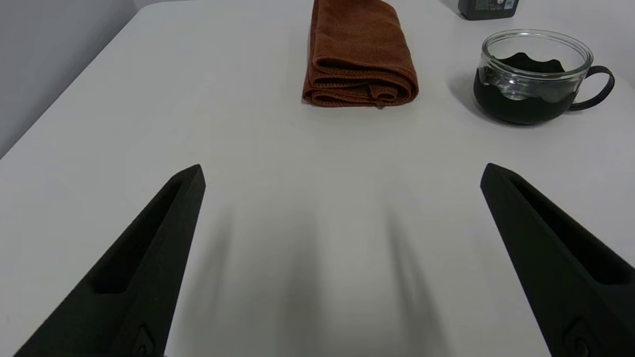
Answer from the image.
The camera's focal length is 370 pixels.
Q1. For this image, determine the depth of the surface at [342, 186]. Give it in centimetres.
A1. 25.4 cm

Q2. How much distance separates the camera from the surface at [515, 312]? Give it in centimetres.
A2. 18.0 cm

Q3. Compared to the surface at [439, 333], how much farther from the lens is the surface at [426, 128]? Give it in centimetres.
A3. 12.6 cm

